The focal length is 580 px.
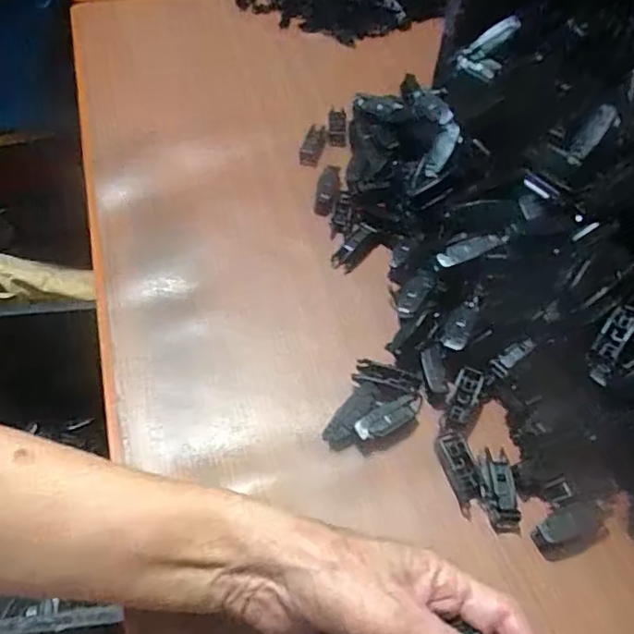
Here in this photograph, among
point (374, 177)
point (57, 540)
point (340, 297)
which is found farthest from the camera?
point (374, 177)

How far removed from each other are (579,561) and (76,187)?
0.90 metres

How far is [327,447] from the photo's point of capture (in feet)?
1.29

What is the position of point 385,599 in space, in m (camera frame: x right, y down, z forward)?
(0.029, 0.117, 0.240)

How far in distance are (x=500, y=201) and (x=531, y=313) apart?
94 millimetres

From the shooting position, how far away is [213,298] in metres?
0.47

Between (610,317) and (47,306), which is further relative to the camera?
(47,306)

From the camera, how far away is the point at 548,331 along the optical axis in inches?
15.92

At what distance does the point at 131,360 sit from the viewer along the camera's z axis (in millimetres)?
426

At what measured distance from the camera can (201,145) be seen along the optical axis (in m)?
0.59

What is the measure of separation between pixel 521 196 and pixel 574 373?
0.14m

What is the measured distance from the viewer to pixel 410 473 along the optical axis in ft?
1.25

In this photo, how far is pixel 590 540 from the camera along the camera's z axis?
0.36m

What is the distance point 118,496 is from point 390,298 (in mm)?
278

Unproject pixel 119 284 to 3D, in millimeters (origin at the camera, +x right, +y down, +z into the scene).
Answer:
(-160, -27, 472)

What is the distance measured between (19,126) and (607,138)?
0.82m

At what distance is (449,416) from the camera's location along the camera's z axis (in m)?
0.40

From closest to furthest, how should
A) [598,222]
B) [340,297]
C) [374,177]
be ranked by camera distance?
1. [598,222]
2. [340,297]
3. [374,177]

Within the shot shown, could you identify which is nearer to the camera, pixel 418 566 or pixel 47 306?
pixel 418 566

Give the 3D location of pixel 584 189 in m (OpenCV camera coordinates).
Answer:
(0.202, -0.096, 0.437)

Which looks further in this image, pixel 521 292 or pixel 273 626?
pixel 521 292

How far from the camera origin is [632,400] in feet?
1.20

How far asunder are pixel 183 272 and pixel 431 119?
0.27 m
